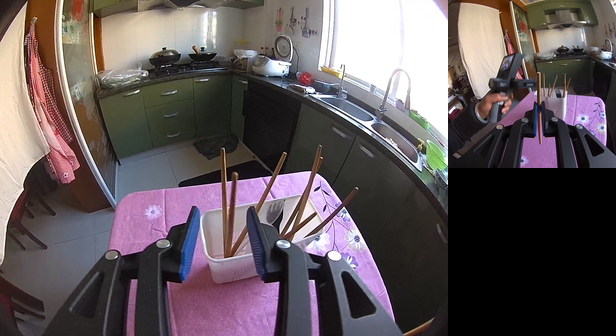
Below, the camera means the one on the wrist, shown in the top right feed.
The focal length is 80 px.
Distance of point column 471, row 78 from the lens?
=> 72.9 centimeters
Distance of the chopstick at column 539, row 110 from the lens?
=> 11.9 centimeters
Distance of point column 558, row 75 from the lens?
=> 180.6 centimeters
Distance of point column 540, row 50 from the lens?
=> 216.6 centimeters
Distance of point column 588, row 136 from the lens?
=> 4.5 centimeters
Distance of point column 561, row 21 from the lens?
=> 129.0 centimeters
